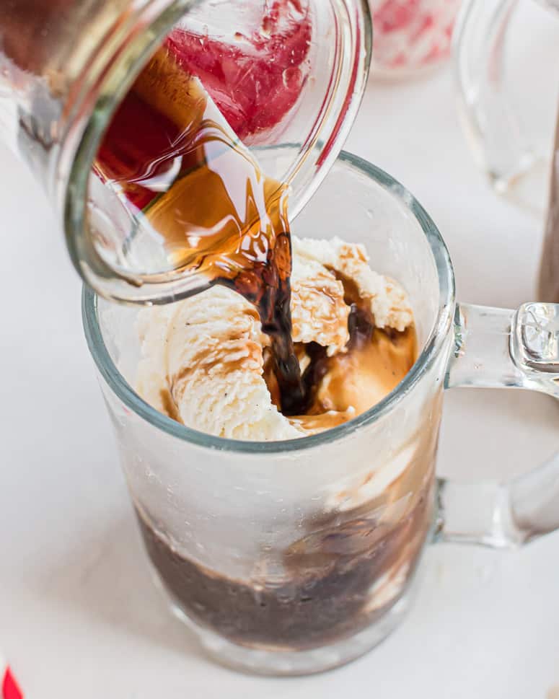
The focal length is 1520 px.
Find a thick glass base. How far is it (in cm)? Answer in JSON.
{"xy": [293, 657], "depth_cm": 38.7}
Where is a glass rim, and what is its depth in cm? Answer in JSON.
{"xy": [335, 431], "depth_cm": 30.7}
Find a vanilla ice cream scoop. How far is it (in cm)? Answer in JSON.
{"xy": [234, 349], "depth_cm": 35.4}
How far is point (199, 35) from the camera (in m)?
0.33
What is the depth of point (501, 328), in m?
0.33
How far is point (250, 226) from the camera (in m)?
0.33
